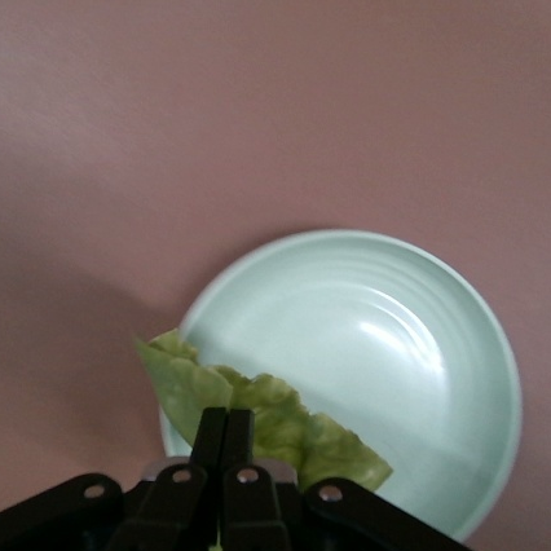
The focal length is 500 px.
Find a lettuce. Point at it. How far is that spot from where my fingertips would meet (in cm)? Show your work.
Where the fingertips would meet: pixel (227, 453), depth ≈ 16.4 cm
Lettuce: pixel (281, 415), depth ≈ 16.5 cm
Forward = object depth − fingertip depth = 16.5 − 16.4 = 0.1 cm
Right of the fingertips ≈ 1.8 cm
Down from the fingertips ≈ -1.2 cm
Distance = √(forward² + right² + down²) = √(0.1² + 1.8² + (-1.2)²) = 2.2 cm
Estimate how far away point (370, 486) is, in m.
0.159
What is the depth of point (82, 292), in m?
0.301
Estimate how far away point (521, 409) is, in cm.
30.6
